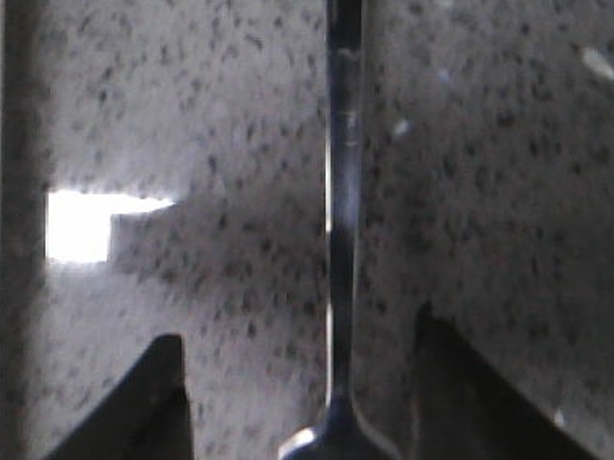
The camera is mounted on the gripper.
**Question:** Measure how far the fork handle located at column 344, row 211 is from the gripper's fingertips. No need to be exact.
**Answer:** 0.04 m away.

